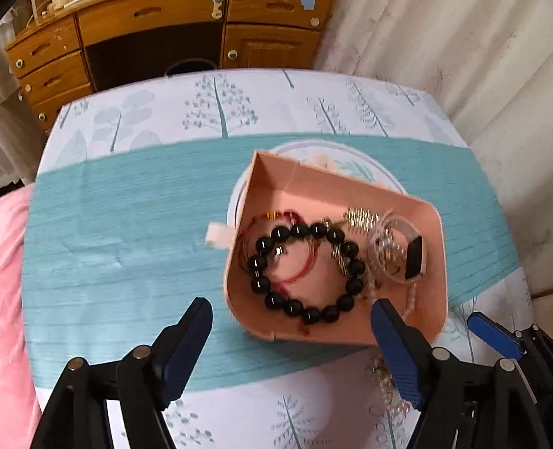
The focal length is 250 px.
Say the depth of the point at (243, 29).
=> Somewhere near 64.7 cm.
Please determine how far apart the point at (427, 90) and the point at (170, 280) are.
=> Roughly 61.5 cm.
What is the direct line distance between the point at (243, 29) and the point at (328, 346)?
=> Just about 89.5 cm.
How far is the point at (259, 445) from where the picture was taken?
=> Approximately 14.0 cm.
From this vantage point, how far off is the point at (427, 90)?
=> It's roughly 44.4 cm from the lens.
nearer the camera? the point at (462, 165) or the point at (170, 280)
=> The closer one is the point at (170, 280).
